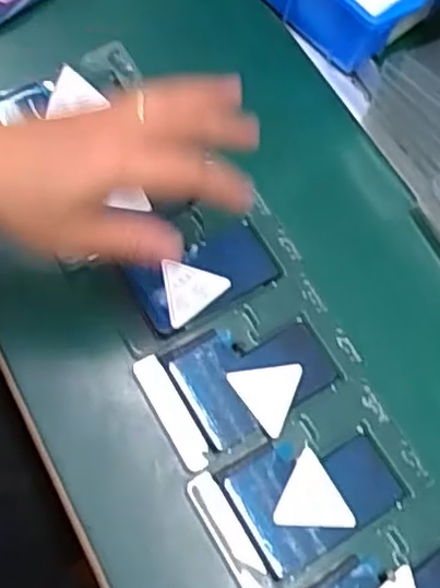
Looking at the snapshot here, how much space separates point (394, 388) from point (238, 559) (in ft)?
0.50

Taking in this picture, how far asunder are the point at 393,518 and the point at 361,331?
12.6cm

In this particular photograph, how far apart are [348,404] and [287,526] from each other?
0.08 metres

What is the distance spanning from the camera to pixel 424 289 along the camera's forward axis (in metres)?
0.48

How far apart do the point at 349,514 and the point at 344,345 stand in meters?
0.10

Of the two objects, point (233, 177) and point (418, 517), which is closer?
point (233, 177)

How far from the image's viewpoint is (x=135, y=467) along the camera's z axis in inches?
16.28

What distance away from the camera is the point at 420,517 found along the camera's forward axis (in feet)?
1.35

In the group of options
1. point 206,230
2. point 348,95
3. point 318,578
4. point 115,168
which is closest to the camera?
point 115,168

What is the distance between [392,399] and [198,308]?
0.14 metres

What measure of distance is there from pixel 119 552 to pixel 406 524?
16.1 centimetres

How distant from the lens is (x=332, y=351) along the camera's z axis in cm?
43.9

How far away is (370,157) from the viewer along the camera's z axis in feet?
1.64

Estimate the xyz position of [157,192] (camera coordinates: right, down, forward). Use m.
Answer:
(-0.031, -0.050, 0.346)

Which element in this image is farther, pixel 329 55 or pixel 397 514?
pixel 329 55

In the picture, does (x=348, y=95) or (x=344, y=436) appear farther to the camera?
(x=348, y=95)

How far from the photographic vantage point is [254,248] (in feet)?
1.50

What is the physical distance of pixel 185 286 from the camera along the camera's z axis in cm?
44.4

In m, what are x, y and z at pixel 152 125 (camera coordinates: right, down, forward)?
(-0.034, -0.084, 0.347)

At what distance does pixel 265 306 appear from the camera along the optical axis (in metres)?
0.45

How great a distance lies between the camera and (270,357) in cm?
43.5

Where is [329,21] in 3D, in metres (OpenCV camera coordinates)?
(0.077, -0.193, 0.494)

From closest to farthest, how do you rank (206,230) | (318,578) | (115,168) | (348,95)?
1. (115,168)
2. (318,578)
3. (206,230)
4. (348,95)
